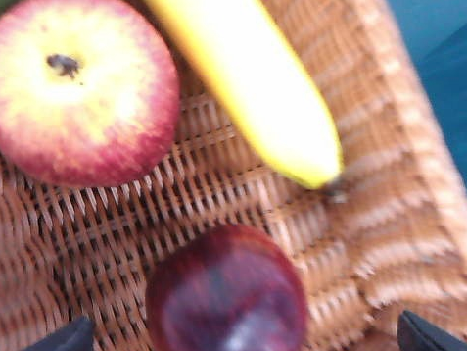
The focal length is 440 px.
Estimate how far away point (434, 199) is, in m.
0.167
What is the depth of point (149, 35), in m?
0.156
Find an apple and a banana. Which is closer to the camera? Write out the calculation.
Apple: at (75, 84), depth ≈ 14.2 cm
Banana: at (240, 76), depth ≈ 17.7 cm
Comparison: 14.2 < 17.7
Closer: apple
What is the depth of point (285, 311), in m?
0.151
